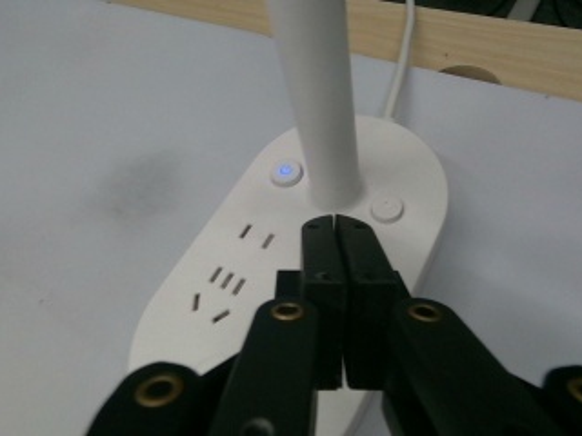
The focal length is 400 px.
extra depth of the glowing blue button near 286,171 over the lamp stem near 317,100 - 2.6 in.
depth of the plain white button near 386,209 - 6.6 in.
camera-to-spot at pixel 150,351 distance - 6.2 in.
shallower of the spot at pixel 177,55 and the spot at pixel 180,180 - The spot at pixel 180,180.
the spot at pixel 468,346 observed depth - 2.5 in.
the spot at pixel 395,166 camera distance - 7.2 in.
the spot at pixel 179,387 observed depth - 2.2 in.
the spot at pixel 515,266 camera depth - 7.0 in.
